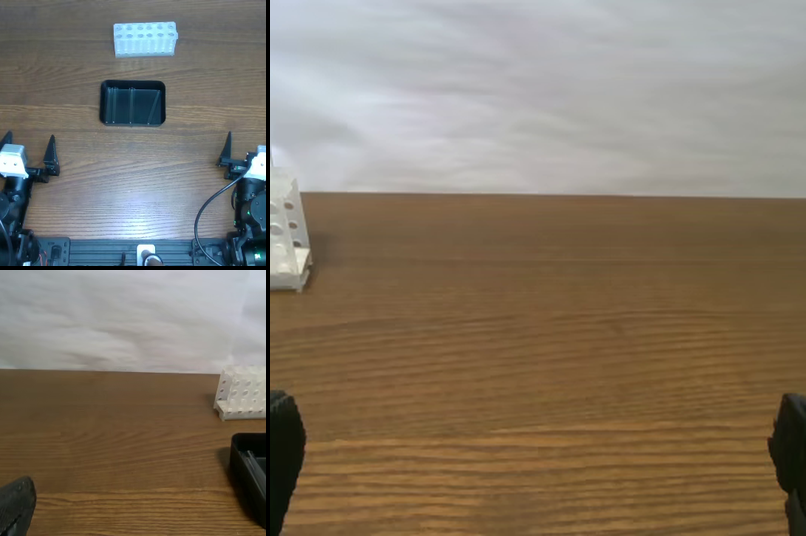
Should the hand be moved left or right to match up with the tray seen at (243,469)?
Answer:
right
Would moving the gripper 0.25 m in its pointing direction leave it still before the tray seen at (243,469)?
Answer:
no
